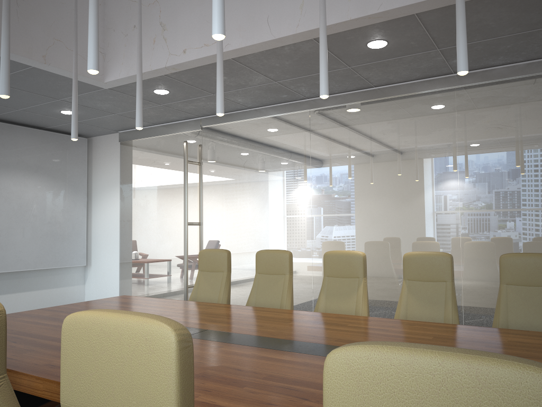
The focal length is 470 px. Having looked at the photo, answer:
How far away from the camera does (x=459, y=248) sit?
18.7ft

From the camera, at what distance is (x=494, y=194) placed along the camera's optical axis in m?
5.52

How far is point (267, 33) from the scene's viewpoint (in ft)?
15.3

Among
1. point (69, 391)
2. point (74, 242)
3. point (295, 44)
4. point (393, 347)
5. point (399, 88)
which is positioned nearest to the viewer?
point (393, 347)

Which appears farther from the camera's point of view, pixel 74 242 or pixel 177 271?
pixel 74 242

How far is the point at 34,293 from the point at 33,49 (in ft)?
16.1

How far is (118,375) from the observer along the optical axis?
1.18 m

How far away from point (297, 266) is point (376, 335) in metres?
3.65

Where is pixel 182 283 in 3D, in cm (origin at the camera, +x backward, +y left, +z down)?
(-793, 149, 135)

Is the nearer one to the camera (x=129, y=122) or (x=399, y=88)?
(x=399, y=88)

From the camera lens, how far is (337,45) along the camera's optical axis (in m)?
4.83

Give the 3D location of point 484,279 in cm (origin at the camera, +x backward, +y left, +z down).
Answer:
(-554, -251, 89)

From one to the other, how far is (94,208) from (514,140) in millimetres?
7388

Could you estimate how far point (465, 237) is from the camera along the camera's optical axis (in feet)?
18.6

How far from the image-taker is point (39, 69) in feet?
17.9

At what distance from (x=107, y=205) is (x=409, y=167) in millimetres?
5799

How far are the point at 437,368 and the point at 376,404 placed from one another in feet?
0.44

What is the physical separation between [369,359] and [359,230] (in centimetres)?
560

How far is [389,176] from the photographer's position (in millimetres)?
6176

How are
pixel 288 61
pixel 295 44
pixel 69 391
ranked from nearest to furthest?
pixel 69 391 < pixel 295 44 < pixel 288 61

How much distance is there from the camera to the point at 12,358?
2.71m

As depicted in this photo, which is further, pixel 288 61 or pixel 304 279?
pixel 304 279

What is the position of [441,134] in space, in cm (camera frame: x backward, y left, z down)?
(-586, -213, -86)
